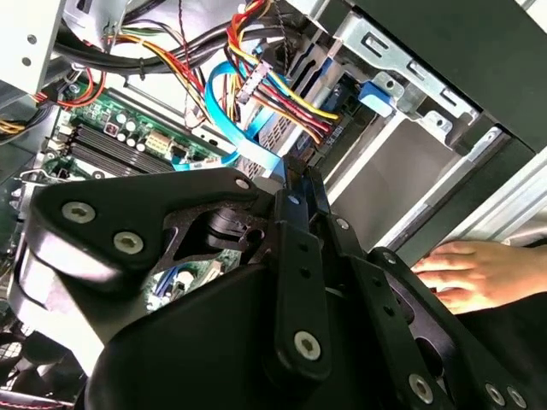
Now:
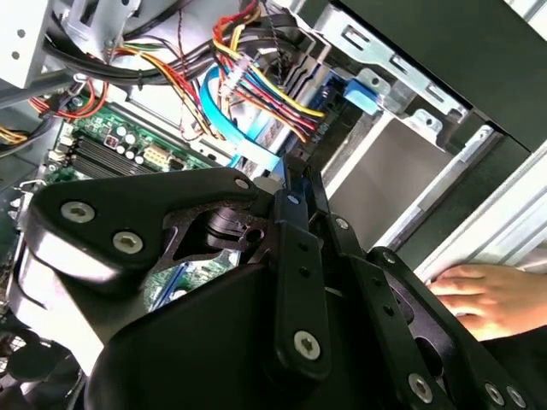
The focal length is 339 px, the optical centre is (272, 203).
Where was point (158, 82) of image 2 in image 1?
[160, 71]
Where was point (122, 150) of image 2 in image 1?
[123, 138]
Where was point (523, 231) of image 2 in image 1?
[513, 209]
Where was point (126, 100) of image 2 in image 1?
[125, 85]
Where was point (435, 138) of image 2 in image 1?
[444, 138]
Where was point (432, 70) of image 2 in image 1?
[447, 76]
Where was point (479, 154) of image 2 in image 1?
[486, 154]
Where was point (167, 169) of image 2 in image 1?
[169, 156]
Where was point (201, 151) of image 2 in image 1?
[202, 137]
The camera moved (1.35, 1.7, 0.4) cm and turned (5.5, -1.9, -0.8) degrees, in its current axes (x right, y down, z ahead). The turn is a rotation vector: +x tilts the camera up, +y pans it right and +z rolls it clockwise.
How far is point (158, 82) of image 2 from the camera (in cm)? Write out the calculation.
Match in image 1: (160, 71)
Lens distortion: small
With the camera's turn undone = (160, 71) rotated by (-5.5, 1.9, 0.8) degrees = (177, 107)
Shift in y = 107 − 82 = 25 px
Pixels from centre = 107 − 203 = -96 px
Depth = (focal length × move down − pixels from centre × move ahead) / shift = (339 × 1.7 − (-96) × 0.4) / 25 = (576.3 − (-38.4)) / 25 = 614.7 / 25 = 24.6 cm
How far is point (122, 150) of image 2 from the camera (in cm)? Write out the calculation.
Match in image 1: (123, 138)
Lens distortion: small
With the camera's turn undone = (123, 138) rotated by (-5.5, 1.9, 0.8) degrees = (139, 170)
Shift in y = 170 − 150 = 20 px
Pixels from centre = 170 − 203 = -33 px
Depth = (focal length × move down − pixels from centre × move ahead) / shift = (339 × 1.7 − (-33) × 0.4) / 20 = (576.3 − (-13.2)) / 20 = 589.5 / 20 = 29.5 cm
